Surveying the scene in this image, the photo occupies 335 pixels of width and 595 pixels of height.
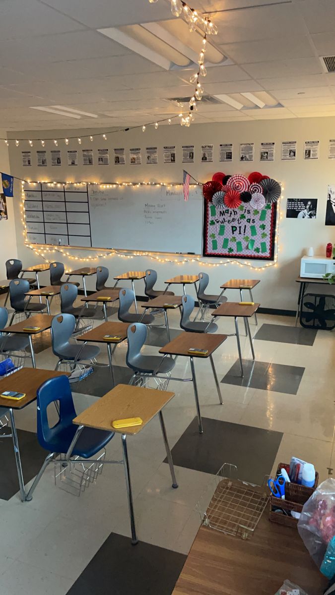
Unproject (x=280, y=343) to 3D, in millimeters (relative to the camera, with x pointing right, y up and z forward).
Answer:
(1754, -711, 6855)

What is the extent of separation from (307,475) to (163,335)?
5.24 m

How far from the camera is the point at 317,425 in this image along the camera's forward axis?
444 centimetres

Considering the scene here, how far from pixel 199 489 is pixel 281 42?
3.51 metres

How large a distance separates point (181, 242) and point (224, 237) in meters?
0.91

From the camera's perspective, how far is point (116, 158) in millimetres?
9156

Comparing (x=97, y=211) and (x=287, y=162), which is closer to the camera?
(x=287, y=162)

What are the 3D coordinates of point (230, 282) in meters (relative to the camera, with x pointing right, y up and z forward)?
(1.00, 0.24, 7.11)

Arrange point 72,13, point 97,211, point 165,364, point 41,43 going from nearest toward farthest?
point 72,13, point 41,43, point 165,364, point 97,211

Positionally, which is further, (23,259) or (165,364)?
(23,259)

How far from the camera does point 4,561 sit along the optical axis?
288 centimetres

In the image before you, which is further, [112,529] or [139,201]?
[139,201]

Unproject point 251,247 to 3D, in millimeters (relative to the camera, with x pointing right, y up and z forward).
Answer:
(1584, 936, 8305)

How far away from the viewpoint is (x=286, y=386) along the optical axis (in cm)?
534

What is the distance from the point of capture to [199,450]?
4.04 metres

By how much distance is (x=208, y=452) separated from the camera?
13.2 ft

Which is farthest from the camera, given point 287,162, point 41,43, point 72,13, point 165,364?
point 287,162

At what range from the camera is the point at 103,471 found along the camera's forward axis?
378 centimetres

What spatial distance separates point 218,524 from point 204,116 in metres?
6.63

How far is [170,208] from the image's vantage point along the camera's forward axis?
28.9 ft

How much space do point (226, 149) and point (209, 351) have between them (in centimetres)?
517

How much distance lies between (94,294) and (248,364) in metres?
2.51

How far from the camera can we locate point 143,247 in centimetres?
929
